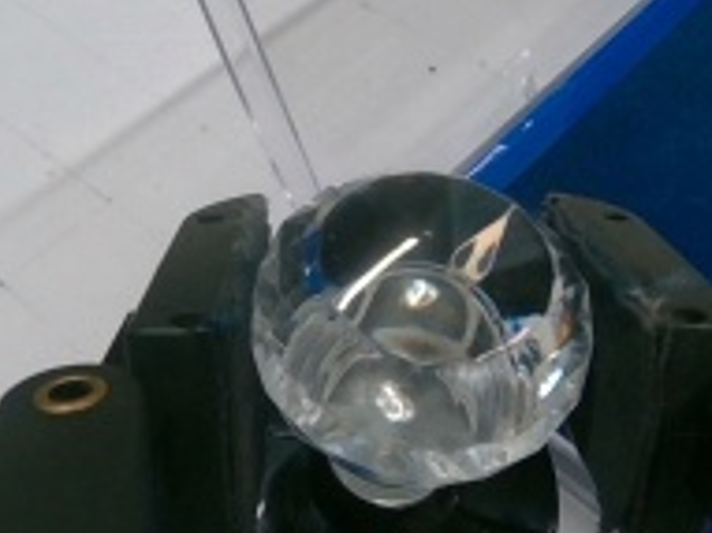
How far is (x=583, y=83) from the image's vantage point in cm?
18.3

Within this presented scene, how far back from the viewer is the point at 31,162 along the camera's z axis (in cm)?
19.4

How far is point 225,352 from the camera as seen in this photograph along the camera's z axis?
0.08 meters

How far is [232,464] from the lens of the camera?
8.2 cm

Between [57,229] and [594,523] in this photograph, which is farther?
[57,229]

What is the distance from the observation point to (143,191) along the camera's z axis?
0.618ft

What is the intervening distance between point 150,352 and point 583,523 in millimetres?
98

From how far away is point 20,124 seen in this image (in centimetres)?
20.1

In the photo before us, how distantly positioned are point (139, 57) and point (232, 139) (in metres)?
0.04

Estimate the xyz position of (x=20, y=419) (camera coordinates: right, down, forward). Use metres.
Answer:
(-0.030, 0.014, 0.072)

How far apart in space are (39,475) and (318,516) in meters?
0.04

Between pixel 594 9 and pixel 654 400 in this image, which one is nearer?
pixel 654 400

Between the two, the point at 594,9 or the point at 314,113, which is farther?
the point at 594,9

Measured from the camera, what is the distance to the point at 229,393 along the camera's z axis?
8.0 centimetres

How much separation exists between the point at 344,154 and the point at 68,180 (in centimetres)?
6.5

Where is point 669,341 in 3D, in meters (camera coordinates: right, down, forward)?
(0.030, 0.007, 0.077)

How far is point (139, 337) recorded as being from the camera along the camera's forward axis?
0.08 m
